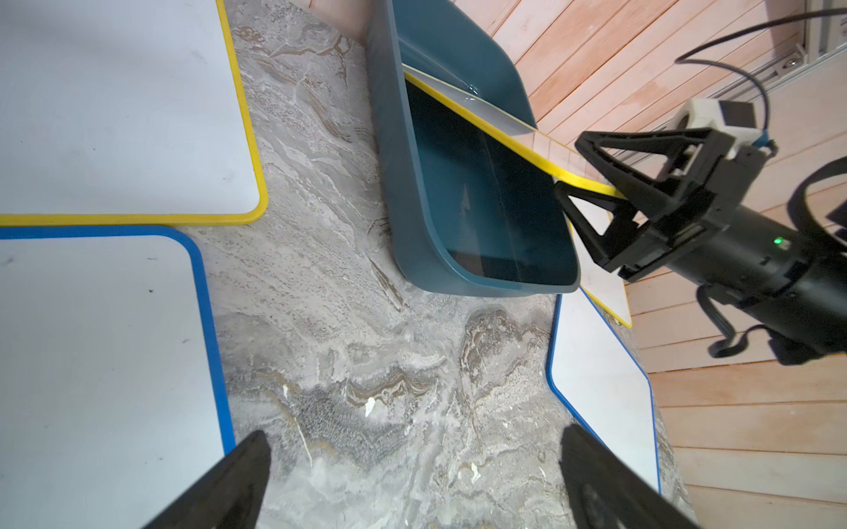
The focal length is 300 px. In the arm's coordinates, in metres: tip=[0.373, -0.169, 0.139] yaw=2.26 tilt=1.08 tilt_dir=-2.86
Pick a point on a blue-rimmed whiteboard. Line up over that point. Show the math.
Blue-rimmed whiteboard: pixel (116, 421)
Where the gripper would land: (296, 436)
Error right in the picture ≈ -0.087 m
Error up in the picture ≈ 0.007 m
Picture right, in the arm's axes = (cos(yaw), sin(yaw)) = (cos(2.26), sin(2.26)) = (-0.636, 0.772)
Picture up, in the arm's axes = (-sin(yaw), cos(yaw)) = (-0.772, -0.636)
Move = error right × picture right + error up × picture up = -0.087 × (-0.636, 0.772) + 0.007 × (-0.772, -0.636) = (0.050, -0.072) m
Goal = tip + move = (0.373, -0.169) + (0.050, -0.072) = (0.423, -0.241) m
Length of the move = √(0.050² + (-0.072)²) = 0.088 m
Lined up already (within 0.02 m)? 0.088 ≥ 0.02, so no
